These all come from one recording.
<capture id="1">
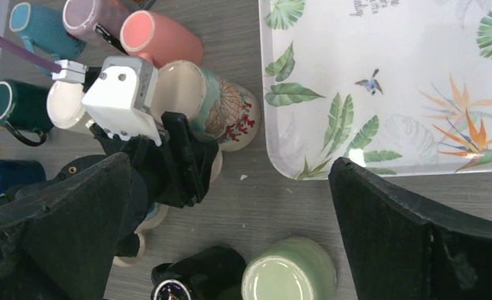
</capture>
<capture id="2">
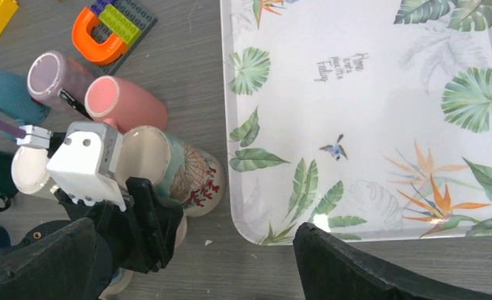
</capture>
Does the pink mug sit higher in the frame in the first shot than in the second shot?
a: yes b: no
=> a
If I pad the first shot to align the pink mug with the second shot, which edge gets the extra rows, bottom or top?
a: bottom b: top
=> b
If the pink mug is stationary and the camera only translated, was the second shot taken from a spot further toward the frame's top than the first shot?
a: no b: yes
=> b
